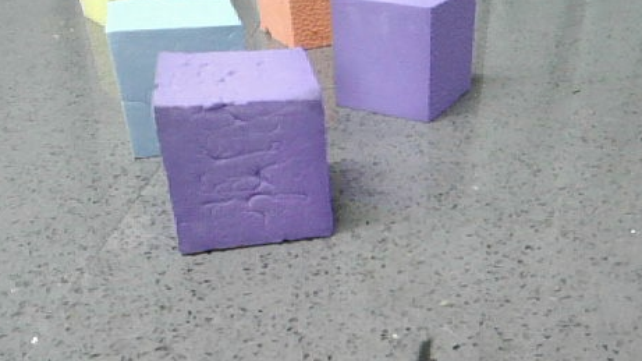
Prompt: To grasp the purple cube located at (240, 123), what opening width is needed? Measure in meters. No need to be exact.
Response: 0.06 meters

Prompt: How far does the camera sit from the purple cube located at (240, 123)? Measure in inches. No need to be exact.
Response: 10 inches

